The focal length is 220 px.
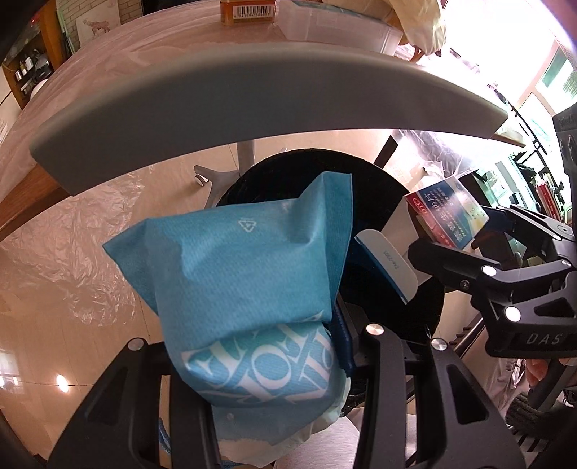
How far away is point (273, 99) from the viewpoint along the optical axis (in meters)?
0.064

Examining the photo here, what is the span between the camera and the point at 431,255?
0.093m

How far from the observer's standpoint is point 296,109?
7.0 centimetres

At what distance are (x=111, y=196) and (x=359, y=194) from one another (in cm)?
46.1

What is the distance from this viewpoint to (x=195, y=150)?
0.073m

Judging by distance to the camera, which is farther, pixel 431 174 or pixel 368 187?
pixel 431 174

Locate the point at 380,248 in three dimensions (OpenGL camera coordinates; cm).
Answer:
(5.0, -0.6, -11.0)

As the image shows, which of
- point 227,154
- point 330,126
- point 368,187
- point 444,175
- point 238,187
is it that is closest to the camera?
point 330,126

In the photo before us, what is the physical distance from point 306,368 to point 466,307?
1269 mm

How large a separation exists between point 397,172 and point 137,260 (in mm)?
1249

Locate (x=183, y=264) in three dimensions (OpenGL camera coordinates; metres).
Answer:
(-0.029, -0.008, -0.058)

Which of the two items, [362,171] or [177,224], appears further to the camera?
[362,171]

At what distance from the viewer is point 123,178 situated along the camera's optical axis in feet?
1.263

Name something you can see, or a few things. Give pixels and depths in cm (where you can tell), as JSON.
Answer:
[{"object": "black-lined trash bin", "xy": [428, 307], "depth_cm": 17.1}, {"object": "small jar", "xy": [249, 11]}, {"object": "blue tissue pack", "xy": [245, 288], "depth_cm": 6.1}]

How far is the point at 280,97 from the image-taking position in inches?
2.51

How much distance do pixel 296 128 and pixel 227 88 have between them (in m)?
0.032

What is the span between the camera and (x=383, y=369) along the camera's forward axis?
0.057 meters

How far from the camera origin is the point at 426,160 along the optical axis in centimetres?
40.7
